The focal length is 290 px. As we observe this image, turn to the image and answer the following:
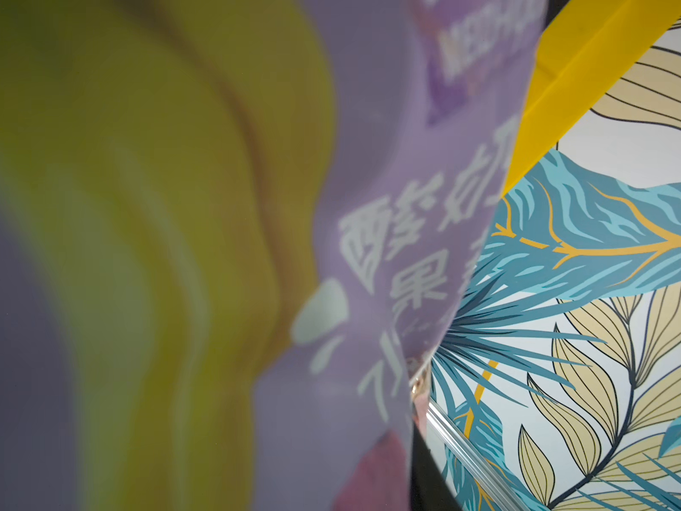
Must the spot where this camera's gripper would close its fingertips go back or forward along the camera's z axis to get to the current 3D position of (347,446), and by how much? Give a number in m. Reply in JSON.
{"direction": "back", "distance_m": 0.042}

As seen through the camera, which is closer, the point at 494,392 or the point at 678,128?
the point at 678,128

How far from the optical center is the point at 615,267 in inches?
16.43

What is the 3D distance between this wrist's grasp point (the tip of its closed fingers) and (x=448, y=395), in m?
0.684

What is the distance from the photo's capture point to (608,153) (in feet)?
1.244

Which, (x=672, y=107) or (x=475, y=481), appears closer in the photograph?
(x=672, y=107)

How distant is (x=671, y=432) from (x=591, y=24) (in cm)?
62.2

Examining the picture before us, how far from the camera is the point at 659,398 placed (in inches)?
17.28

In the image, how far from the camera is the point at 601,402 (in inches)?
19.26

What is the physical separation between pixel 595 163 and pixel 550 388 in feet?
1.268

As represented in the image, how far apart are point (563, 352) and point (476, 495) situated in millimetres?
405

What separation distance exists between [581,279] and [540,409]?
269 millimetres

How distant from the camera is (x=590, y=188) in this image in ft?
1.320

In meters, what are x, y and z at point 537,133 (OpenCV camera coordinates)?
(0.129, -0.074, 0.181)

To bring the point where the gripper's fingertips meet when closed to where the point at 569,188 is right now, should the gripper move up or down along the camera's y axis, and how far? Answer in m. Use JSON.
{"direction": "up", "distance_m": 0.144}

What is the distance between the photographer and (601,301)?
1.449 ft

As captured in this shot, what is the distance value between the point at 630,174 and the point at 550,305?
218 millimetres

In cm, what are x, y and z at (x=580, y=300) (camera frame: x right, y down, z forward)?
(39.5, 6.9, 45.7)

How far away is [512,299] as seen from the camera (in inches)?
20.51

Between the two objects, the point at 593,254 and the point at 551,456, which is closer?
the point at 593,254

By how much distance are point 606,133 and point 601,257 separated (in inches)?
6.63

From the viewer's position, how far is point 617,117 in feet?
1.190

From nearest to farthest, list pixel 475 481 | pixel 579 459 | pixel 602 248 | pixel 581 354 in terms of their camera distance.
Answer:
pixel 602 248 → pixel 581 354 → pixel 579 459 → pixel 475 481

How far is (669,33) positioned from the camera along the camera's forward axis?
315mm

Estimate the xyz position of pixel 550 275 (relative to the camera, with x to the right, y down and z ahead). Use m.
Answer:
(0.355, 0.031, 0.471)

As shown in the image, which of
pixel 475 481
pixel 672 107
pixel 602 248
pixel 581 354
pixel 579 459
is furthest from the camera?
pixel 475 481

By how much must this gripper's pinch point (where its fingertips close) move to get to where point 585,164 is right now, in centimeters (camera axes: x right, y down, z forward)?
(34.9, -17.2, 30.1)
